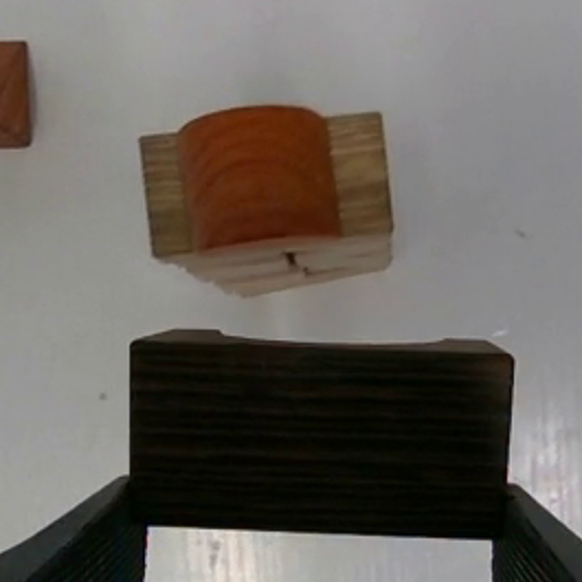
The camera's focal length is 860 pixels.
the dark brown notched block near (255, 433) z-depth (centimeters):
13.5
the dark brown notched block near (255, 433) real-world length (centimeters):
5.9
the dark brown notched block near (255, 433) real width (centimeters):
3.0
